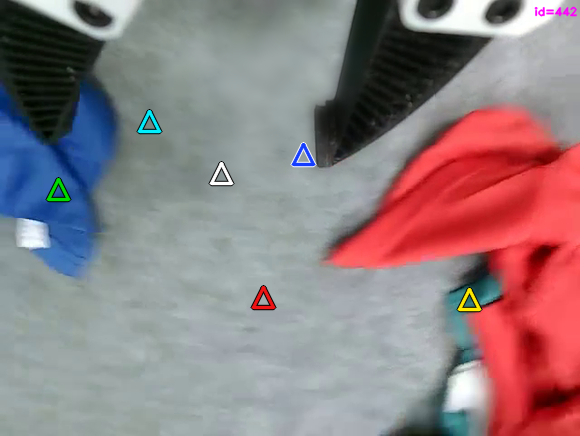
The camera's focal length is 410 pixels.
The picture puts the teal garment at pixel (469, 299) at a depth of 10.3 inches.
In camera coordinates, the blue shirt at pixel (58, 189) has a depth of 9.5 inches.
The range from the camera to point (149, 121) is 10.1 inches.
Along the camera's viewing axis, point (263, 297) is 10.6 inches out.
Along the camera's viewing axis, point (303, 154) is 10.1 inches out.
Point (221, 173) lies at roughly 10.2 inches from the camera.
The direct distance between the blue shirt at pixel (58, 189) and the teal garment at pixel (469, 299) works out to 10.2 inches.
